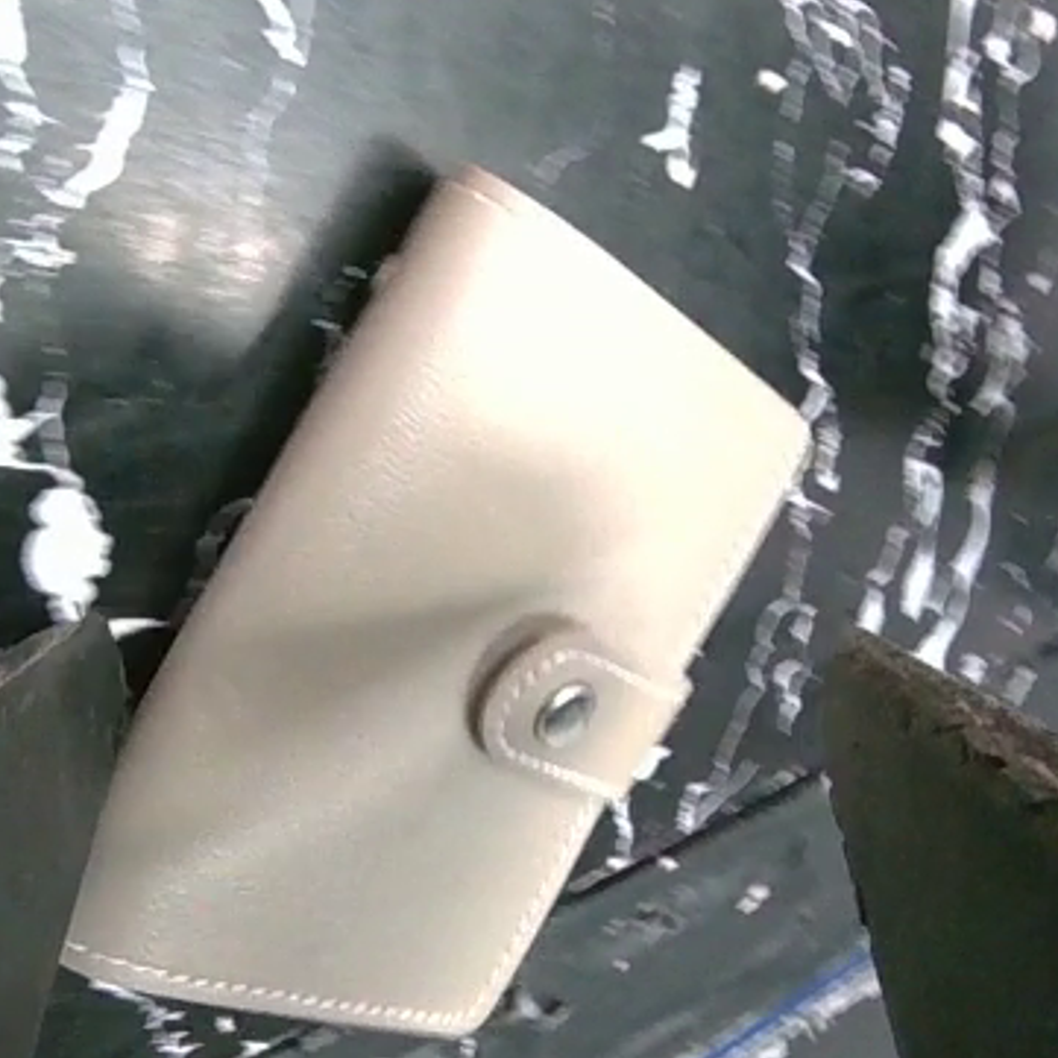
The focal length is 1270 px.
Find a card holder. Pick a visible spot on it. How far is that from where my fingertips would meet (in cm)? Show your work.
Where the fingertips would meet: at (455, 635), depth ≈ 14.9 cm
Card holder: at (417, 693), depth ≈ 15.9 cm
Forward = object depth - fingertip depth = 15.9 - 14.9 = 1.0 cm
Right of the fingertips ≈ -0.5 cm
Down from the fingertips ≈ 0.8 cm
Total distance = √(forward² + right² + down²) = √(1.0² + (-0.5)² + 0.8²) = 1.4 cm
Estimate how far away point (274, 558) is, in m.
0.147
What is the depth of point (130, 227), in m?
0.136
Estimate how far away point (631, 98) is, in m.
0.173
